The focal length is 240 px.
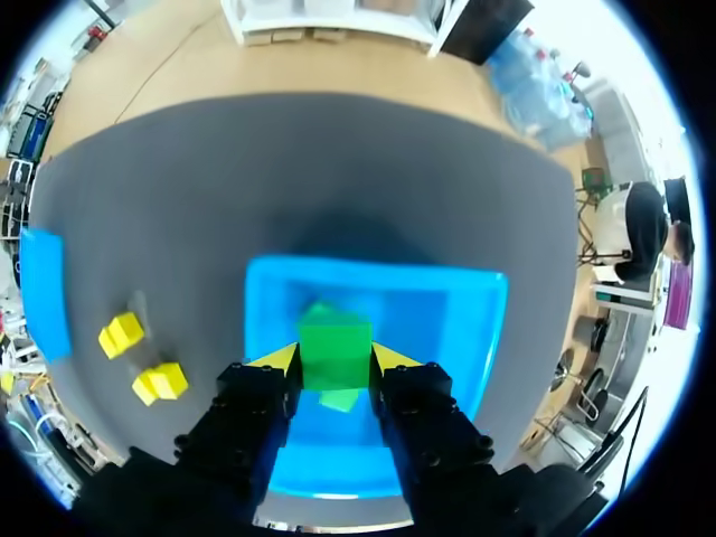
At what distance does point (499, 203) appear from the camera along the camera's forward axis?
0.204m

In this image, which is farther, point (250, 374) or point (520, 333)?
point (520, 333)

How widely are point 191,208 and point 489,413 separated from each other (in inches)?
16.57

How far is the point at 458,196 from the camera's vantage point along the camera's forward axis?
7.92 inches

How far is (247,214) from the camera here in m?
0.193

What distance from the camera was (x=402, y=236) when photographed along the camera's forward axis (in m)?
0.200

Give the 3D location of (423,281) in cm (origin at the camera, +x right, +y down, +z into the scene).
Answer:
(4.5, 1.1, 12.9)

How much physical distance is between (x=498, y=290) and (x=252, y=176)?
0.708 feet

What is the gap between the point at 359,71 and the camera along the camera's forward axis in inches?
7.43

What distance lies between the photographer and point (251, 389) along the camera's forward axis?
0.073 meters

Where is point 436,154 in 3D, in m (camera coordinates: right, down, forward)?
(0.089, -0.102, 0.198)

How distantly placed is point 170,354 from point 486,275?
30.4 cm

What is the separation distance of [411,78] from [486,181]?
0.450ft

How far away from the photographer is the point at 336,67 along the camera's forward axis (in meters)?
0.187

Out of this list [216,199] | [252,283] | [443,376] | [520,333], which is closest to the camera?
[443,376]

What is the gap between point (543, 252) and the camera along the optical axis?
210 mm

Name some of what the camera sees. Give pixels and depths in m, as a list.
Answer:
- green cube [333, 349]: 0.098 m

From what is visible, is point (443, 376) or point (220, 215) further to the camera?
point (220, 215)
